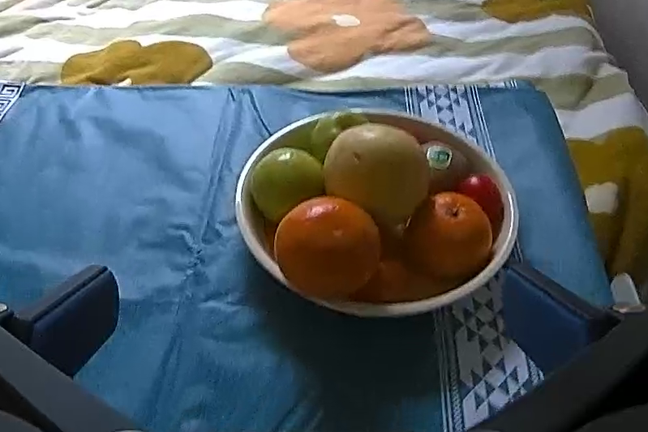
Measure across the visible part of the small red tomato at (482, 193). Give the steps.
Physical size ≈ 3.8 cm
Endpoints: (466, 177), (502, 213)
Apparent size = √((502 − 466)² + (213 − 177)²) = 51 px
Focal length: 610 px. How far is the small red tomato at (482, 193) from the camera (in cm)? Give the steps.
Distance = focal length × physical size / apparent size = 610 × 3.8 / 51 = 45.5 cm
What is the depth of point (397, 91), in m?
0.588
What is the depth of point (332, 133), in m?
0.457
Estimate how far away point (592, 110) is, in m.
0.842
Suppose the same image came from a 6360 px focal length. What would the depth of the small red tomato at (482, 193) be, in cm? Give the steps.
Distance = focal length × physical size / apparent size = 6360 × 3.8 / 51 = 473.9 cm
